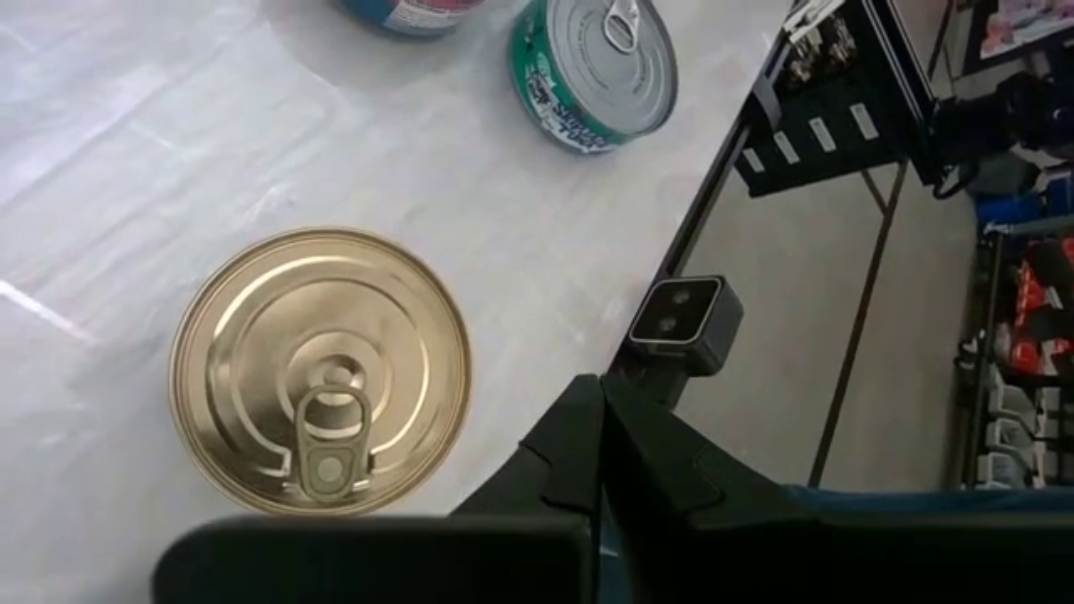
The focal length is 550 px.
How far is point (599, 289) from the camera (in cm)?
28.6
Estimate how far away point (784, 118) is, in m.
0.620
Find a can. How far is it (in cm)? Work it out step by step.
Position in the image: (319, 378)
Endpoints: (170, 371), (469, 371)
Apparent span = 469 - 170 = 299 px
Physical span ≈ 8.4 cm
Distance from the camera = focal length · physical span / apparent span = 550 · 8.4 / 299 = 15.5 cm
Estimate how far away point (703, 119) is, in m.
0.355
